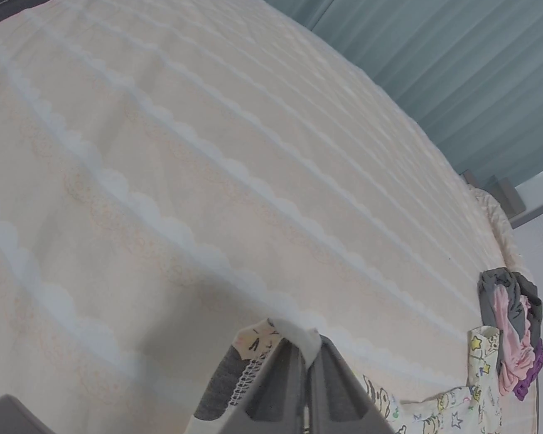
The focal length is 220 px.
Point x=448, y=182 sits 598 millimetres from the camera.
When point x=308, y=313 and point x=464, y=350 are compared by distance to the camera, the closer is point x=308, y=313.
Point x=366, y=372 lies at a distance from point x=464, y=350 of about 239 millimetres.
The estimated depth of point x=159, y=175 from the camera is 153 millimetres.
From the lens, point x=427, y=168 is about 522 millimetres away.
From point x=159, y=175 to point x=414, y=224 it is 352 millimetres.
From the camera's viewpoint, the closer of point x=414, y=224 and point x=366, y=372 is point x=366, y=372.
